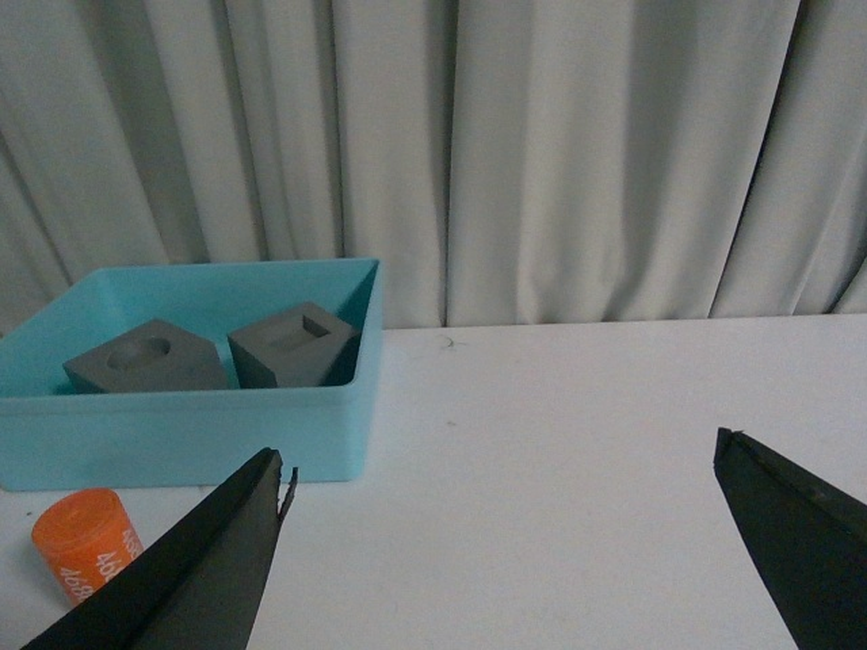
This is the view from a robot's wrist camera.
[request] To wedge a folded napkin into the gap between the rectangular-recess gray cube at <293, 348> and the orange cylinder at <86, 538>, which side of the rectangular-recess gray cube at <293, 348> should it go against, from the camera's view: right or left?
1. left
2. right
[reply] 1
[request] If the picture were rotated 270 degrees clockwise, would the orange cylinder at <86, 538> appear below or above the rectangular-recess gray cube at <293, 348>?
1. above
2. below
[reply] 2
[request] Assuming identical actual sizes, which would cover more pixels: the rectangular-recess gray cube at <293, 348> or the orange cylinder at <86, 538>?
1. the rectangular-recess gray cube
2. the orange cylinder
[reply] 2
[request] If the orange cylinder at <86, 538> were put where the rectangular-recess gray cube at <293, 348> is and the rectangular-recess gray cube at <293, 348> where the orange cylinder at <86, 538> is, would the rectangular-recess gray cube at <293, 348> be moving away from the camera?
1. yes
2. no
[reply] 2
